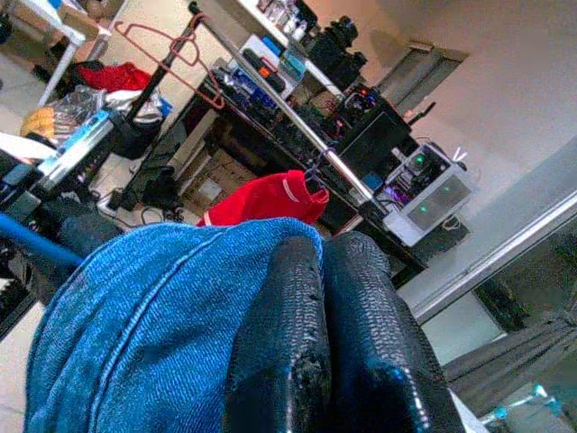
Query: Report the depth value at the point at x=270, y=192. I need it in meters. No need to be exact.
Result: 0.89
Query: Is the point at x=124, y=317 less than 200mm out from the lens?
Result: Yep.
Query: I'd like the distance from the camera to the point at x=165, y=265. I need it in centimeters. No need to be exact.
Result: 10
